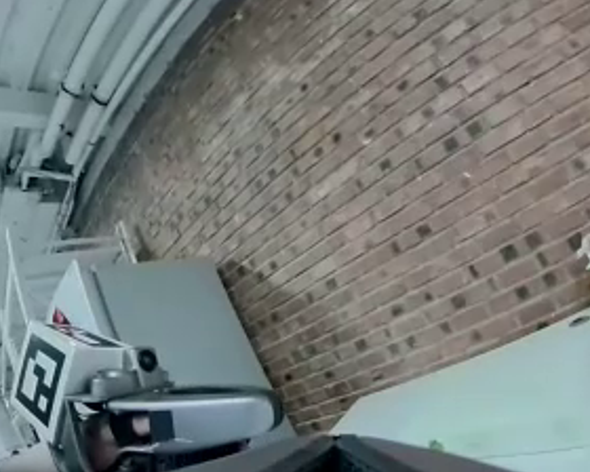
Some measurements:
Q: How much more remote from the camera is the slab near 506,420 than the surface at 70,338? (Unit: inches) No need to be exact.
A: 9
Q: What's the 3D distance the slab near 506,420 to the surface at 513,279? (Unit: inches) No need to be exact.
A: 18
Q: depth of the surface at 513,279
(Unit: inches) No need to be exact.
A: 30
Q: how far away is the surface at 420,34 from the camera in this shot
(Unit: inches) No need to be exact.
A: 35
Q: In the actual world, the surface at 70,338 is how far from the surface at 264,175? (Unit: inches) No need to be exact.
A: 43
